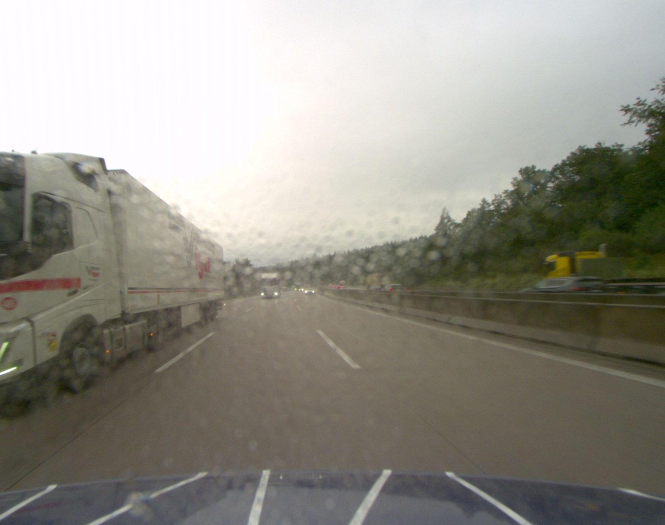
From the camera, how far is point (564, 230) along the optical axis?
222 feet

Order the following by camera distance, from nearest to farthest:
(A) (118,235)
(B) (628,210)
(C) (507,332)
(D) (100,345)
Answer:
(D) (100,345) → (A) (118,235) → (C) (507,332) → (B) (628,210)

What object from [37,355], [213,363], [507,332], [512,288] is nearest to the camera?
[37,355]

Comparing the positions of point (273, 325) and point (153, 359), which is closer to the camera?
point (153, 359)

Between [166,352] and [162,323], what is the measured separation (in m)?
0.87

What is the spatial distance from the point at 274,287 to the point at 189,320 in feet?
145

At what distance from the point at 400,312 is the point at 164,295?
45.8 feet

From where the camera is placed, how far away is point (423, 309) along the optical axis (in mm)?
17222

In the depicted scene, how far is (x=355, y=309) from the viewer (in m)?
25.8

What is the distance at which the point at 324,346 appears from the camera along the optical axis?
10022 millimetres

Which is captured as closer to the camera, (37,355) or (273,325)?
(37,355)

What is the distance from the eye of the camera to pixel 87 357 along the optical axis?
501 centimetres

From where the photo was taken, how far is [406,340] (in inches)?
446

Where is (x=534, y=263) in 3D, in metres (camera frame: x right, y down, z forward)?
(24.31, 0.45, 50.20)

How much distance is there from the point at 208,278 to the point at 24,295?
11273 millimetres

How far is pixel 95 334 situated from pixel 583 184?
8865 cm

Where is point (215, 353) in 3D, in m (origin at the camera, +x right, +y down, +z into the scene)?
(-3.05, 2.36, 8.66)

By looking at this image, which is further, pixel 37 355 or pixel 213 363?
pixel 213 363

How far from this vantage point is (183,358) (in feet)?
26.7

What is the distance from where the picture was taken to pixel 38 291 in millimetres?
3987

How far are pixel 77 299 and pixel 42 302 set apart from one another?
2.58ft

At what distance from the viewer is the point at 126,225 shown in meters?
6.64

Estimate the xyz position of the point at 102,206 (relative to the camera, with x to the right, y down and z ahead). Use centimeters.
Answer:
(-419, -103, 593)
